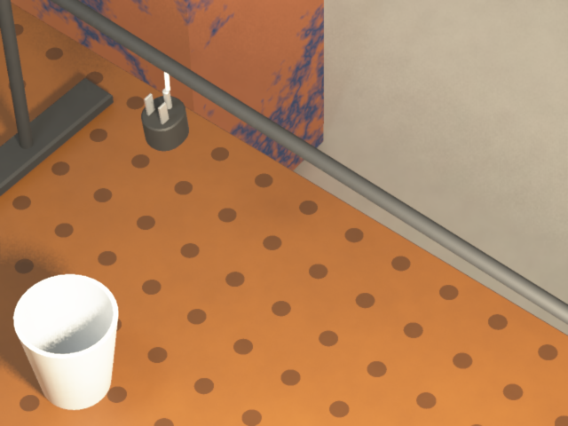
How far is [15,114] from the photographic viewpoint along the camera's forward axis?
1.568 metres

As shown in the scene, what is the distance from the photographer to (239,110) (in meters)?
1.349

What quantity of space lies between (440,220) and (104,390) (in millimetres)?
1351

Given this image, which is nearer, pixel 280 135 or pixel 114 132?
pixel 280 135

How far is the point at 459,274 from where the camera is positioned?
1528 millimetres

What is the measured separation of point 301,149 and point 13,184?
336 mm

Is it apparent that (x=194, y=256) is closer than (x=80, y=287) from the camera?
No

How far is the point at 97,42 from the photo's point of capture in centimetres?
255.5

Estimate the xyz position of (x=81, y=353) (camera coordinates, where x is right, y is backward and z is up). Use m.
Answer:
(-0.135, -1.393, -0.094)

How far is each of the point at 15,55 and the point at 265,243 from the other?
0.229 meters

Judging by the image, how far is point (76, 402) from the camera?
1.448 metres

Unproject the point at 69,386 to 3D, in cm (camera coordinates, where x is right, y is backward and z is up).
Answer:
(-14.6, -142.6, -11.8)

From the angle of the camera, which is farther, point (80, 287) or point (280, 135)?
point (80, 287)

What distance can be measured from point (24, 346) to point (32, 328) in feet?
0.121

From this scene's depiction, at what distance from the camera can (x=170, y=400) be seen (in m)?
1.461

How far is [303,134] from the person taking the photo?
2.787 meters

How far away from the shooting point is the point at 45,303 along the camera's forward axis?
1.443 meters
